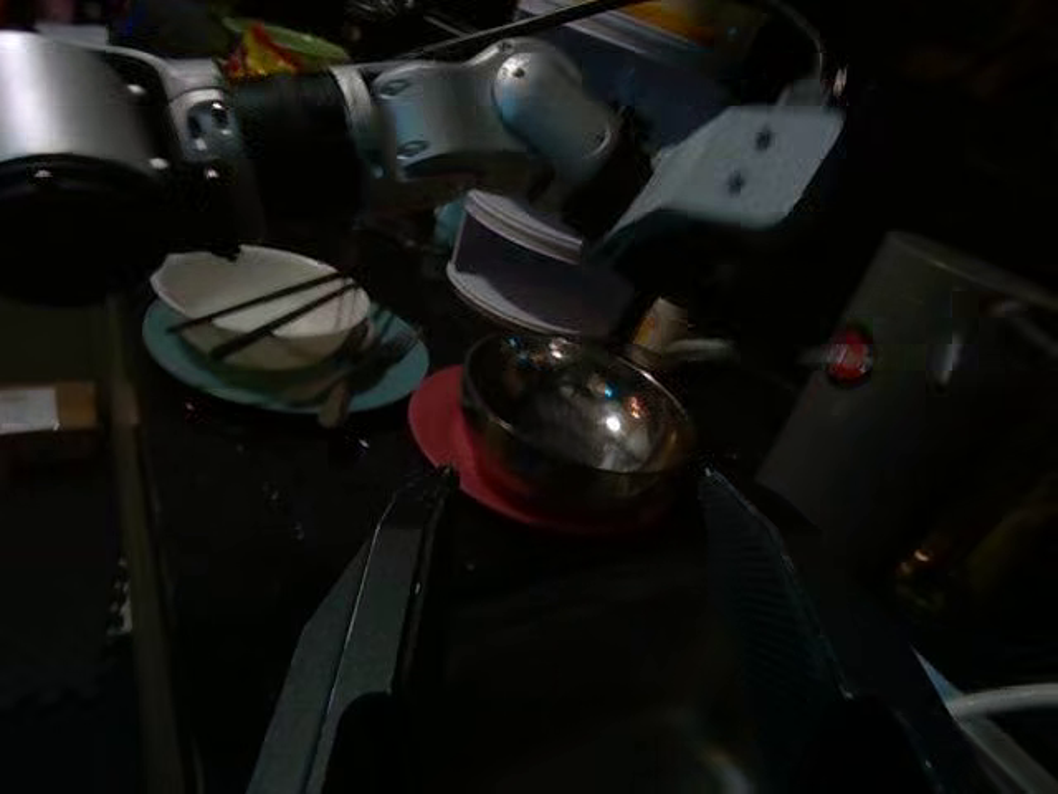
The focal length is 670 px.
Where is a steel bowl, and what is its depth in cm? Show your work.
Position in the image: (574, 430)
Edge pixels: (462, 408), (694, 444)
Size in the image = sqrt((694 - 462)^2 + (444 - 408)^2) = 235 px
Physical size: about 16.4 cm
Distance from the camera = focal length * physical size / size in the image = 670 * 16.4 / 235 = 46.8 cm
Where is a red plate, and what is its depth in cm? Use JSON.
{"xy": [435, 414], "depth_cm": 52.5}
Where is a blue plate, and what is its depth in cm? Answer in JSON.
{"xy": [248, 387], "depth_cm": 48.6}
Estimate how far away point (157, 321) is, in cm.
50.3
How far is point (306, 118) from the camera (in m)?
0.249
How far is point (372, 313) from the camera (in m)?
0.636
